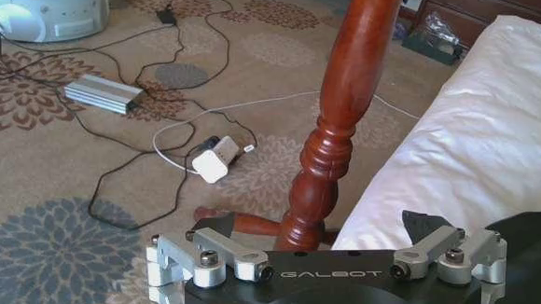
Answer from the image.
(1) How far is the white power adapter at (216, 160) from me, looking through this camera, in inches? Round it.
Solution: It's about 48 inches away.
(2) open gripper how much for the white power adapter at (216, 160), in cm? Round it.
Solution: I'd estimate 10 centimetres.
